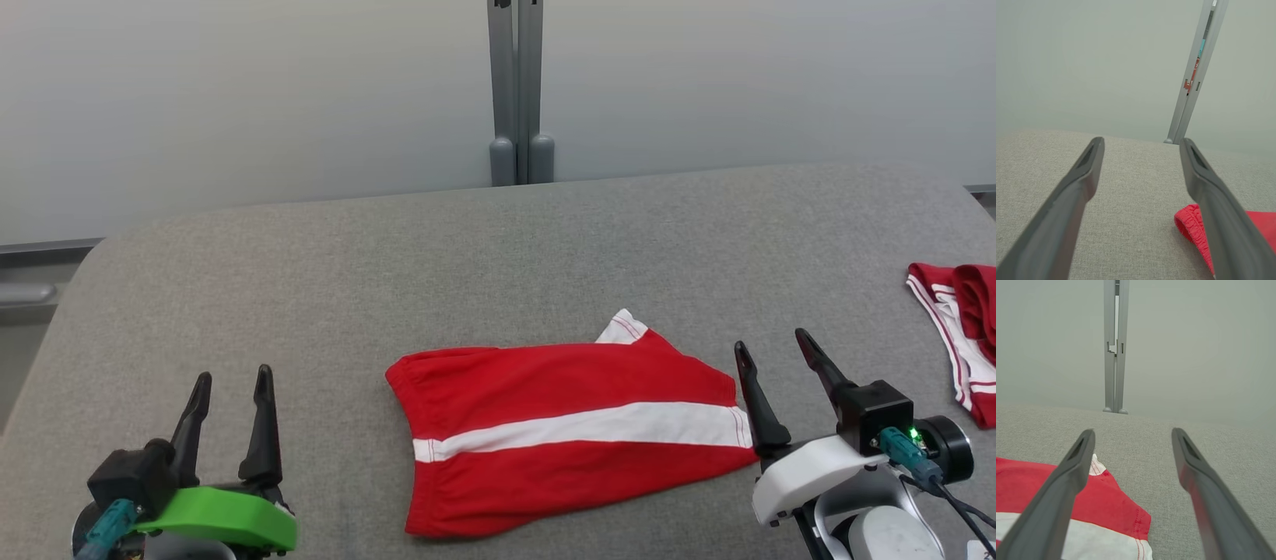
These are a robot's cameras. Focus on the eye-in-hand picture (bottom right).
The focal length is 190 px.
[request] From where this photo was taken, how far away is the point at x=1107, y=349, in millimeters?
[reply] The depth is 707 mm.
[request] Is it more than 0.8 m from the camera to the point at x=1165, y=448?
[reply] no
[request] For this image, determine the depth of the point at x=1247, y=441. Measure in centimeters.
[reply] The point at x=1247, y=441 sits about 43.9 cm away.
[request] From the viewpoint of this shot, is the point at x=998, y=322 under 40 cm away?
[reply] no
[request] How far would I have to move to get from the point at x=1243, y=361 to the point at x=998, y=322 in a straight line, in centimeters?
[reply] Just about 91.9 cm.
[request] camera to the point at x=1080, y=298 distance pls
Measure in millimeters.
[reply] Estimated at 635 mm.
